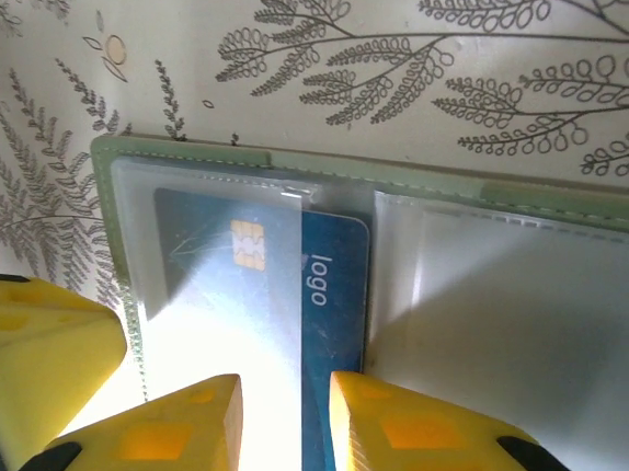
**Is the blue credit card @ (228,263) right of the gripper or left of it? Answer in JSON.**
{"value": "left"}

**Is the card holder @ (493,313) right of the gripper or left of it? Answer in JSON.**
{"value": "right"}

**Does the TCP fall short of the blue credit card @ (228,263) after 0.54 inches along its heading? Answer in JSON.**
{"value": true}

